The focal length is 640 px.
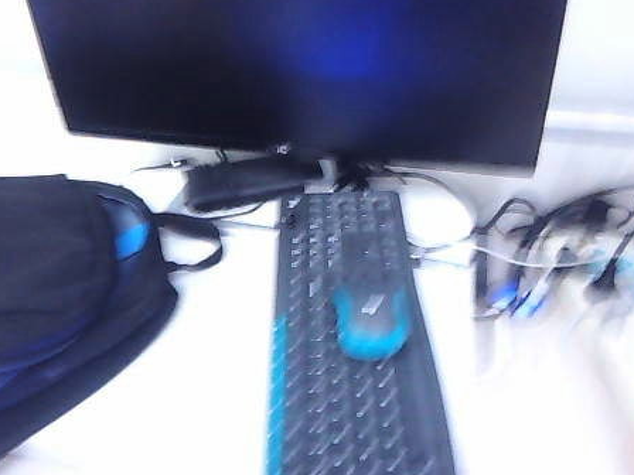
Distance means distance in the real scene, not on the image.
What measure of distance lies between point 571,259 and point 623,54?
219 mm

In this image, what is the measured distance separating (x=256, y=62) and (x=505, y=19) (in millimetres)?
237

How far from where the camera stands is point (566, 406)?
600mm

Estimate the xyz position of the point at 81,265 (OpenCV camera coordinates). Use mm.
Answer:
(-217, 25, 585)

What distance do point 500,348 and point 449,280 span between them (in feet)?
0.285

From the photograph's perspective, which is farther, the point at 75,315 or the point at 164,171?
the point at 164,171

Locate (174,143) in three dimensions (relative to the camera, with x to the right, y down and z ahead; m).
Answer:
(-0.165, -0.109, 0.746)

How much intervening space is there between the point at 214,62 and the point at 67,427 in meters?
0.378

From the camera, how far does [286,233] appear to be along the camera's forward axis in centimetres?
69.1

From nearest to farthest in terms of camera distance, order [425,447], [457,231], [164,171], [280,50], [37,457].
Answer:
[425,447], [37,457], [280,50], [457,231], [164,171]

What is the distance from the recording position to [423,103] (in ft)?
2.074

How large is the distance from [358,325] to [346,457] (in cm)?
10.9

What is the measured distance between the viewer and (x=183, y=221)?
0.718 meters

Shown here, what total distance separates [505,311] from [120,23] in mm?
501

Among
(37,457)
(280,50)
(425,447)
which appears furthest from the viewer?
(280,50)

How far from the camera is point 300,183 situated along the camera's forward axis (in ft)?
2.509

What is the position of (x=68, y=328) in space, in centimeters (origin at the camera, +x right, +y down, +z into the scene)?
(-20.1, 7.4, 51.4)

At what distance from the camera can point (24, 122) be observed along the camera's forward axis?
87.3 centimetres

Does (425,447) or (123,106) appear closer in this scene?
(425,447)

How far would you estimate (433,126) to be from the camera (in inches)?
25.32

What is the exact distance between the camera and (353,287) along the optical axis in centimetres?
57.4

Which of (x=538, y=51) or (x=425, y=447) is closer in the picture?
(x=425, y=447)

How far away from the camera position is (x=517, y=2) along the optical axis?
55.4cm
